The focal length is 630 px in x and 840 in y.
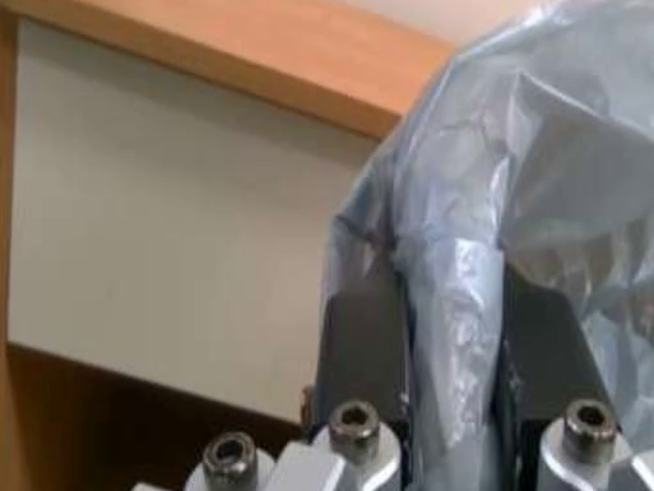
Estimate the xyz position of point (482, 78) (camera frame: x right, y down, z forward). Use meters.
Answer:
(0.031, -0.025, 0.120)

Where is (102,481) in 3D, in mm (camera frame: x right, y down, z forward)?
(-211, 167, 594)

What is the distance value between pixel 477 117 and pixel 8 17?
283mm

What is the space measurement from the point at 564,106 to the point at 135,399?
637 mm

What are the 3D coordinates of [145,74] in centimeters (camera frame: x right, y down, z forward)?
(-9.3, -6.6, 32.6)

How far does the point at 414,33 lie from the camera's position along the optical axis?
0.58m

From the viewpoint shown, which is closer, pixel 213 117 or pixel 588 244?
pixel 588 244

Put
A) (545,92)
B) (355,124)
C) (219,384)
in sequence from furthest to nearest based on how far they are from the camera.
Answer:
(219,384) > (355,124) > (545,92)

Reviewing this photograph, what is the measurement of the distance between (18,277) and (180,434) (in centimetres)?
33.4

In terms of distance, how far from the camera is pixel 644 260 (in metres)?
0.14

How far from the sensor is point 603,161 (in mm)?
127

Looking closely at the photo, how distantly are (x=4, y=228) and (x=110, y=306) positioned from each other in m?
0.06

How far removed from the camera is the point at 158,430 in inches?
26.05

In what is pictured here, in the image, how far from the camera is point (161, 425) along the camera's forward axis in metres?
0.67

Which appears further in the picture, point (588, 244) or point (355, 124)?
point (355, 124)

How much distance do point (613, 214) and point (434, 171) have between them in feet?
0.16

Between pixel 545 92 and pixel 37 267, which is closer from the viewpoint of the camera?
pixel 545 92

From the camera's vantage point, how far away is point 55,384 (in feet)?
1.54

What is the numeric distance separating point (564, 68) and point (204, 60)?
22.1 cm

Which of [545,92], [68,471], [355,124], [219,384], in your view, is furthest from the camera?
[68,471]

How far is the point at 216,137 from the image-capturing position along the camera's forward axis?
0.34 m

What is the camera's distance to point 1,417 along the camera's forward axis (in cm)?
38.9

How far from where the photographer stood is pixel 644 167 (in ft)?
0.41
